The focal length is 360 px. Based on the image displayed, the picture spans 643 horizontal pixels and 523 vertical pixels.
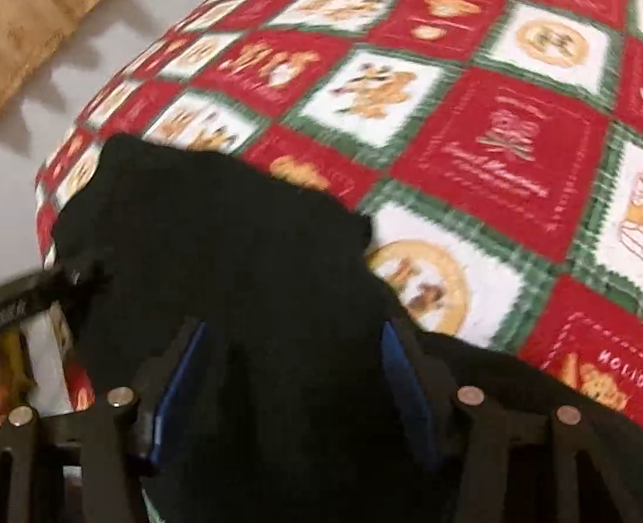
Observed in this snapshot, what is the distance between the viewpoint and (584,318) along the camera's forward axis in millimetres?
105

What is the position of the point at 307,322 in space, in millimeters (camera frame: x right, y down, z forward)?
(-5, 23, 137)

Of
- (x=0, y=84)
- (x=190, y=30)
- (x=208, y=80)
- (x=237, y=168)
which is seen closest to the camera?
(x=237, y=168)

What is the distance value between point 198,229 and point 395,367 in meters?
0.125

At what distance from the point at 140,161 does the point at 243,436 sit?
20.4 centimetres

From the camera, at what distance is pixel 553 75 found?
155 mm

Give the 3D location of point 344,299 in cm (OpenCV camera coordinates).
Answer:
(0.9, 1.5, 13.8)

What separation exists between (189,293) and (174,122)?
0.615 feet

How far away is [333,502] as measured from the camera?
0.104 m

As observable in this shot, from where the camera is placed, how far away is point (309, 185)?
18.2 cm

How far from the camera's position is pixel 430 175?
0.158 meters

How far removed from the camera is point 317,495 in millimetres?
106

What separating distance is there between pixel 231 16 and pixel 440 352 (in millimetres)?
455

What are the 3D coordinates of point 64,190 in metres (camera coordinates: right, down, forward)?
(-0.281, -0.074, 0.315)

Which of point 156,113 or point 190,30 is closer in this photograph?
point 156,113

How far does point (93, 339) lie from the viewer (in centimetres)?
16.7

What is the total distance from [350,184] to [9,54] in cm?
125.0

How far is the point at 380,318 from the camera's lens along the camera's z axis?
0.430 feet

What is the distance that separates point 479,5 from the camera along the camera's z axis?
0.205 metres

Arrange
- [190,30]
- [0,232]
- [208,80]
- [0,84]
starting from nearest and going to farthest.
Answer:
[208,80] < [190,30] < [0,84] < [0,232]

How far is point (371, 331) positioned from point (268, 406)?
47mm

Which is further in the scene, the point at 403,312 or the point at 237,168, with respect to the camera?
the point at 237,168

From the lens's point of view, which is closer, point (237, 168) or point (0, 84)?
point (237, 168)
